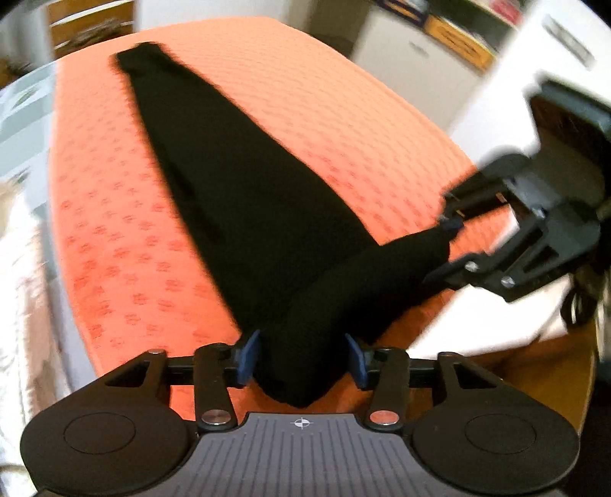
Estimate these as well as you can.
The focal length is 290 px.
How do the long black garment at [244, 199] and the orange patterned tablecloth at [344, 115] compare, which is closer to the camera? the long black garment
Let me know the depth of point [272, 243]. about 21.5 cm
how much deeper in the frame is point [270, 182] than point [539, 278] about 12.2 cm
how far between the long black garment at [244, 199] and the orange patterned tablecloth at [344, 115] about 23.3 cm
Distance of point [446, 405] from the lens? about 6.1 cm
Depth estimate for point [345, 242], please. about 22.5 cm
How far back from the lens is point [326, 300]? about 14.8 cm
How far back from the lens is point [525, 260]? about 13.1 cm
